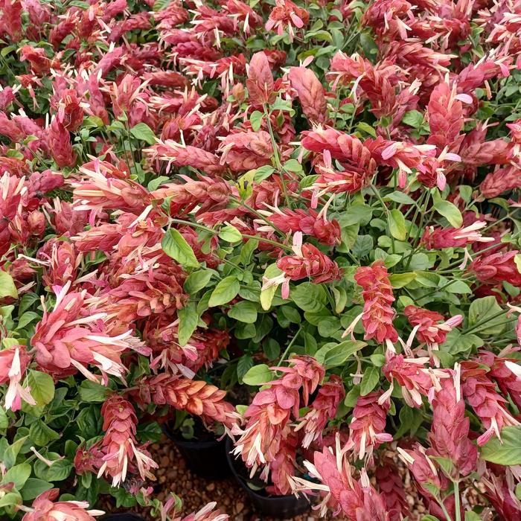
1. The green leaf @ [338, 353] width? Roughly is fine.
About 0.03 meters
